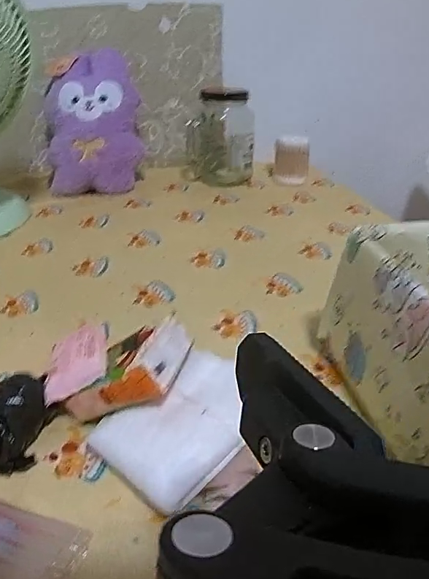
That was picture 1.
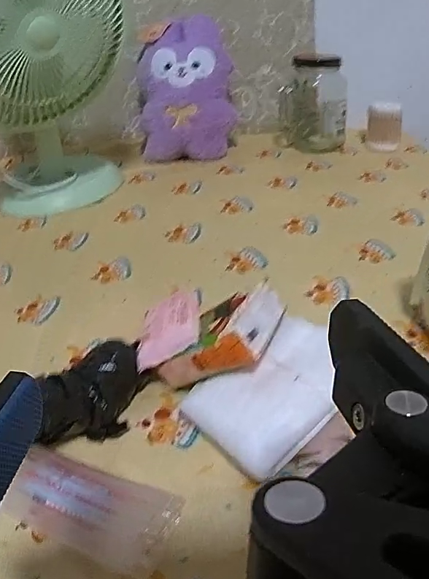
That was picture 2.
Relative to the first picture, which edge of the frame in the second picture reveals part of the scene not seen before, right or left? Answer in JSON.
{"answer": "left"}
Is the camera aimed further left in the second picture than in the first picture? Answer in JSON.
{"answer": "yes"}
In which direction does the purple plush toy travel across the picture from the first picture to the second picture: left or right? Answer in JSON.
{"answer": "right"}
